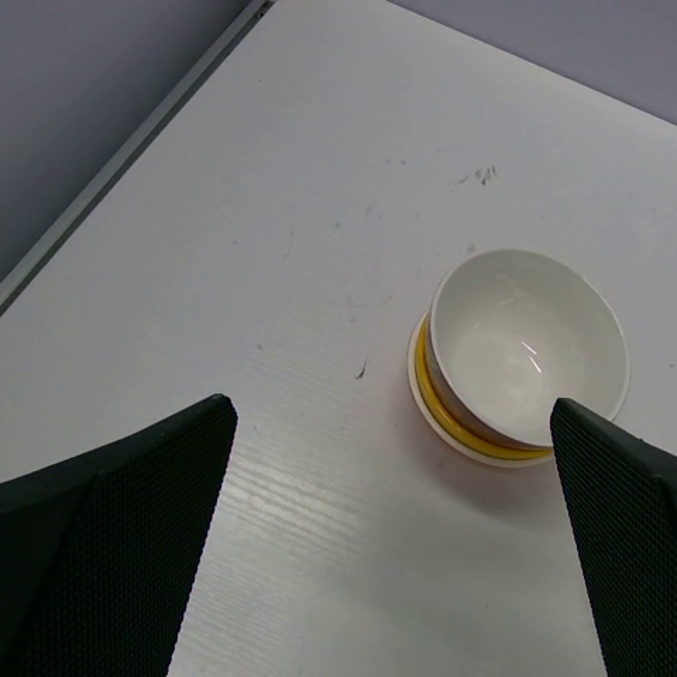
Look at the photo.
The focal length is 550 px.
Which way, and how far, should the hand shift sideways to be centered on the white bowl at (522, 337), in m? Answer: Right by 0.072 metres.
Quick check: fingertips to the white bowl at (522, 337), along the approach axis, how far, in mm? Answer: 139 millimetres.
